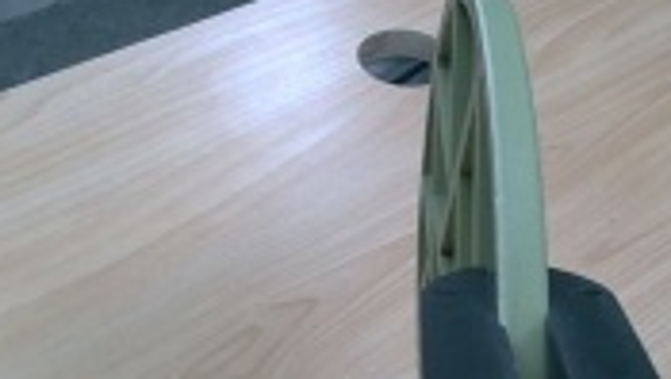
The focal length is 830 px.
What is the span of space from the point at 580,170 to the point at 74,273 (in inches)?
9.05

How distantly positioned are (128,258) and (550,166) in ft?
0.641

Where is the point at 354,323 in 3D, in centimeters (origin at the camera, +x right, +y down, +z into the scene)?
(0.8, 5.3, 32.3)

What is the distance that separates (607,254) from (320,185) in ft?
0.429

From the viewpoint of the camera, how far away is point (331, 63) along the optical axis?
1.446 ft

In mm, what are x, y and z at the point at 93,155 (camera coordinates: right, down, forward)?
(-106, -14, 385)

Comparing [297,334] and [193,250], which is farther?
[193,250]

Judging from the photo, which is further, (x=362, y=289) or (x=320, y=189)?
(x=320, y=189)

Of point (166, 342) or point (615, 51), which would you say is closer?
point (166, 342)

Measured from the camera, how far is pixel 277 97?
419 millimetres

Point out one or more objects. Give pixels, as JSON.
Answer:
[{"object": "plate", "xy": [492, 143]}]

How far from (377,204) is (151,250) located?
0.321ft

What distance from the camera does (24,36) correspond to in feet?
4.584

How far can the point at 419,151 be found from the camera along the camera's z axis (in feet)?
1.300

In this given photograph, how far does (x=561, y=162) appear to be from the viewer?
1.294ft

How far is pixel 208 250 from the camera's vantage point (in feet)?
1.140

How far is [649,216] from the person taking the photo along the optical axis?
1.216 ft

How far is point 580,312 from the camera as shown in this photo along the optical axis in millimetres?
93
